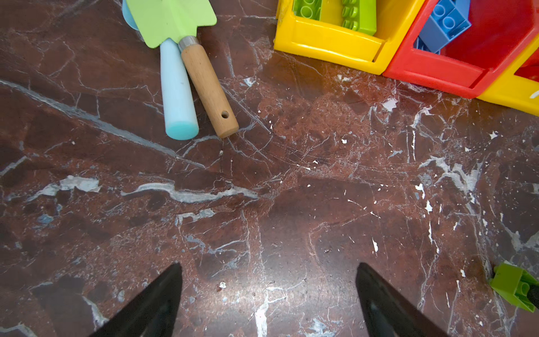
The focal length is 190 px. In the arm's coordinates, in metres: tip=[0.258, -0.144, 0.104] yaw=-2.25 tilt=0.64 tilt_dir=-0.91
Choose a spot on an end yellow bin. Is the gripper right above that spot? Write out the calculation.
End yellow bin: at (309, 38)
Going straight down, the gripper lands at: (250, 237)
Offset right in the picture ≈ 0.051 m
Offset up in the picture ≈ 0.179 m
Picture right, in the arm's axes = (cos(yaw), sin(yaw)) = (cos(-2.25), sin(-2.25)) = (-0.628, -0.778)
Picture up, in the arm's axes = (-sin(yaw), cos(yaw)) = (0.778, -0.628)
Move = offset right · picture right + offset up · picture up = 0.051 · (-0.628, -0.778) + 0.179 · (0.778, -0.628) = (0.107, -0.152) m
Goal = tip + move = (0.258, -0.144) + (0.107, -0.152) = (0.365, -0.296) m
Distance to move = √(0.107² + (-0.152)²) = 0.186 m
Lined up (within 0.02 m)? 0.186 ≥ 0.02, so no
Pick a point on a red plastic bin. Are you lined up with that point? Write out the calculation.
Red plastic bin: at (461, 72)
Going straight down, the gripper lands at: (250, 237)
Offset right in the picture ≈ 0.220 m
Offset up in the picture ≈ 0.161 m
Picture right, in the arm's axes = (cos(yaw), sin(yaw)) = (cos(-2.25), sin(-2.25)) = (-0.628, -0.778)
Picture up, in the arm's axes = (-sin(yaw), cos(yaw)) = (0.778, -0.628)
Move = offset right · picture right + offset up · picture up = 0.220 · (-0.628, -0.778) + 0.161 · (0.778, -0.628) = (-0.013, -0.272) m
Goal = tip + move = (0.258, -0.144) + (-0.013, -0.272) = (0.245, -0.416) m
Distance to move = √((-0.013)² + (-0.272)²) = 0.272 m
Lined up (within 0.02 m)? 0.272 ≥ 0.02, so no
